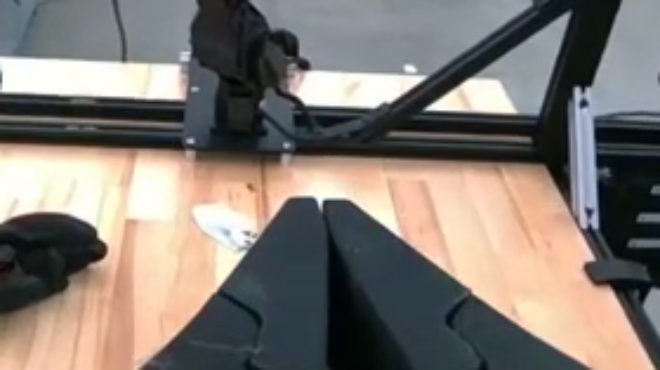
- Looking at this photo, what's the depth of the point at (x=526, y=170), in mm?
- 917 mm
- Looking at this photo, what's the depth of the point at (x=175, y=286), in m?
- 0.704 m
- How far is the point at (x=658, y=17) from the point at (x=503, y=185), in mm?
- 2878 mm
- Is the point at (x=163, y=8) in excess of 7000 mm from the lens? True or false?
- false
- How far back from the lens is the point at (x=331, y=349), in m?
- 0.090 m
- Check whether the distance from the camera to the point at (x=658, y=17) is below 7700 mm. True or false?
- true
